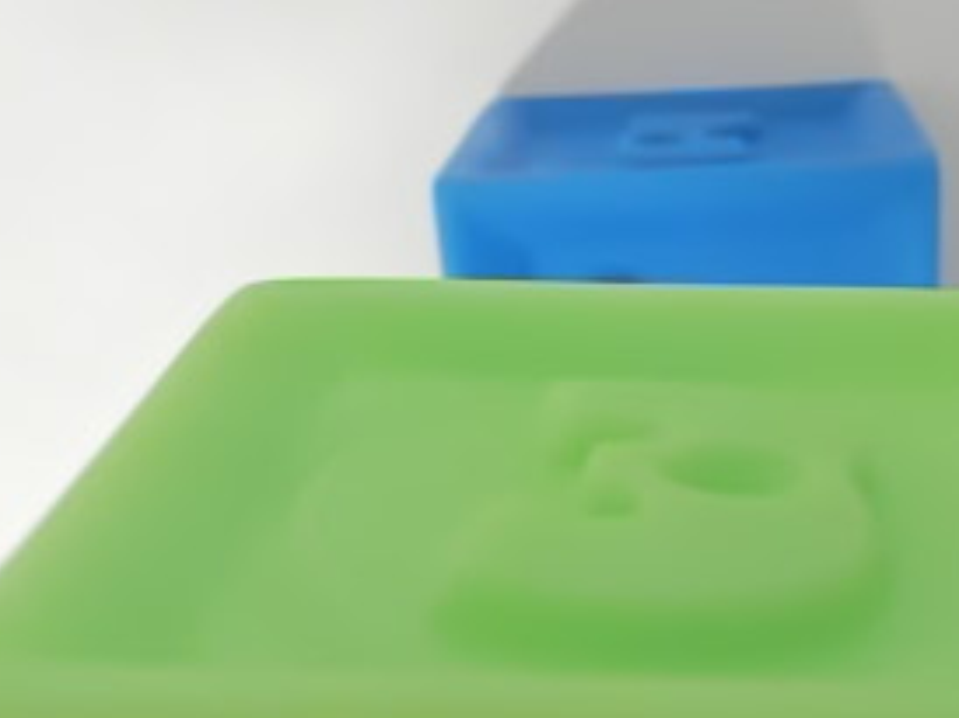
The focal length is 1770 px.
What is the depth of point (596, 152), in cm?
19.4
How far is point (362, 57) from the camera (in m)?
0.231
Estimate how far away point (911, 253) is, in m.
0.184
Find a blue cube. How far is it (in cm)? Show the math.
Position in the image: (736, 180)
Edges: (435, 183), (936, 183)
Size in pixels = 936 - 435 = 501 px
Actual size ≈ 5.2 cm
Depth = focal length * actual size / size in pixels = 1770 * 5.2 / 501 = 18.4 cm
